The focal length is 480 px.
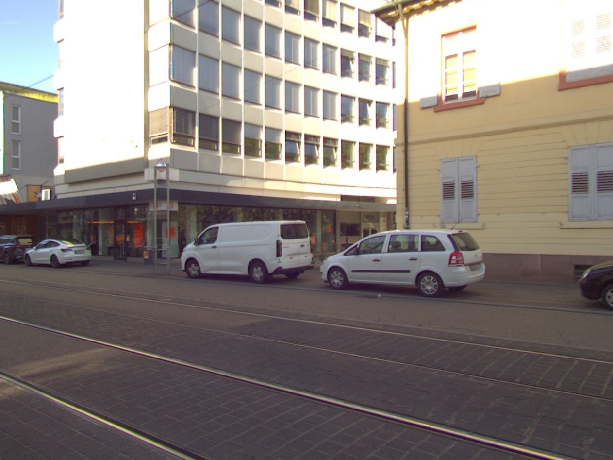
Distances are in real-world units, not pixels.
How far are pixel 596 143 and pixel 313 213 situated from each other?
2134 cm

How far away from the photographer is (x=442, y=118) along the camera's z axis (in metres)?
16.3

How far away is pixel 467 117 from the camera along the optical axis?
15828mm

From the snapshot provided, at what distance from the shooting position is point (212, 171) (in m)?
26.8

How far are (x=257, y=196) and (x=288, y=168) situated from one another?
3184 mm

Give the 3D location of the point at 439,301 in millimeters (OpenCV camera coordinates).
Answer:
(3078, 1631, 11888)

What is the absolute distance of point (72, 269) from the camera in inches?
934

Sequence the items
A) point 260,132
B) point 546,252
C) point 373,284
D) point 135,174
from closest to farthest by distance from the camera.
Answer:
point 373,284 → point 546,252 → point 135,174 → point 260,132

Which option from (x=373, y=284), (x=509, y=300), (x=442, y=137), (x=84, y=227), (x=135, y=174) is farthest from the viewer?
(x=84, y=227)

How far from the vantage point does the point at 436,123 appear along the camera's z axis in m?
16.4

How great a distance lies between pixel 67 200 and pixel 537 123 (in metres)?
23.7

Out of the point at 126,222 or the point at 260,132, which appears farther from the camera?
the point at 126,222

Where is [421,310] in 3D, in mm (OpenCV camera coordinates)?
(2357, 1636, 10491)

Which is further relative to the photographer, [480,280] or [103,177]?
[103,177]

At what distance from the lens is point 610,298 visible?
33.5ft

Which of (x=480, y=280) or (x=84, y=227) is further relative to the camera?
(x=84, y=227)

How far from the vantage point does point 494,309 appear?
34.9 ft

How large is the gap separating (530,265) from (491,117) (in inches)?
175

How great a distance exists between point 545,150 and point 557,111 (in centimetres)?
107

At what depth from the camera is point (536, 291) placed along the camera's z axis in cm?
1313

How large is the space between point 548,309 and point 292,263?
711 cm

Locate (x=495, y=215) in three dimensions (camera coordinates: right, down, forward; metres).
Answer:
(5.64, -0.43, 15.35)

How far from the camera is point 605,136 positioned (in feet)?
45.4
